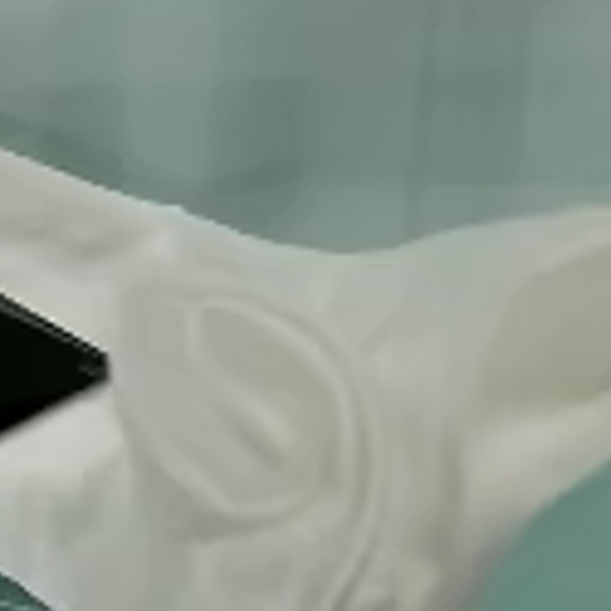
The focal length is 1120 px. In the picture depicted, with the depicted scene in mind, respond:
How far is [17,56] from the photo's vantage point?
48.1 centimetres

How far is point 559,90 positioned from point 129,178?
0.170 meters

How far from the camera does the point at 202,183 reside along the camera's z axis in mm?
446

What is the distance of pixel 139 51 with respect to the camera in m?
0.462

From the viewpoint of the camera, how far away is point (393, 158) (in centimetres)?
41.7

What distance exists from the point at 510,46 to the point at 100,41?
6.59 inches

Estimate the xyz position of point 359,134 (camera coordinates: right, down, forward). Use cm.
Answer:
(1.9, -6.2, 42.3)

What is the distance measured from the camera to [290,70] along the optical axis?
43.6 centimetres

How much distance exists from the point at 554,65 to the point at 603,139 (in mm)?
31

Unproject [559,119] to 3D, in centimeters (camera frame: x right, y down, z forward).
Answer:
(8.5, -6.2, 39.3)

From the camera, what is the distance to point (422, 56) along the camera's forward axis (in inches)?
16.36

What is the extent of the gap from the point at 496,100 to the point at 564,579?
0.544ft

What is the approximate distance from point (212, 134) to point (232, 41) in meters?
0.035

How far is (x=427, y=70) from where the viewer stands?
414mm

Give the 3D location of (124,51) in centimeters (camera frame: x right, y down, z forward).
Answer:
(-7.3, -10.1, 46.4)

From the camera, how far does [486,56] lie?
40.6 cm

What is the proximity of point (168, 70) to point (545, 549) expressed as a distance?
23.5 centimetres

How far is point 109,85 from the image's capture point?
46.5 centimetres
